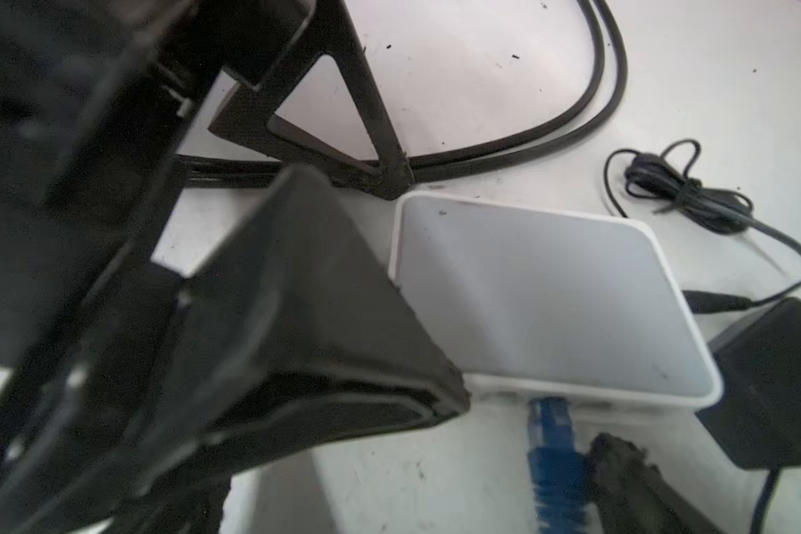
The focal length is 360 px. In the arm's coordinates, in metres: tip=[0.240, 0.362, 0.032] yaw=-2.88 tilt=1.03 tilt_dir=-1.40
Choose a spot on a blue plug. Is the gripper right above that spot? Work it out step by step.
Blue plug: pixel (549, 419)
Where the gripper would land: (396, 457)
Error right in the image ≈ 0.044 m
Error up in the image ≈ 0.008 m
Image right, in the arm's axes = (cos(yaw), sin(yaw)) = (cos(-2.88), sin(-2.88)) = (-0.966, -0.259)
Image up, in the arm's axes = (-sin(yaw), cos(yaw)) = (0.259, -0.966)
Move = error right * image right + error up * image up = 0.044 * (-0.966, -0.259) + 0.008 * (0.259, -0.966) = (-0.040, -0.019) m
Target = tip + move = (0.240, 0.362) + (-0.040, -0.019) = (0.200, 0.343) m
Distance to move = sqrt((-0.040)^2 + (-0.019)^2) = 0.044 m
Lined up (within 0.02 m)? 0.044 >= 0.02, so no
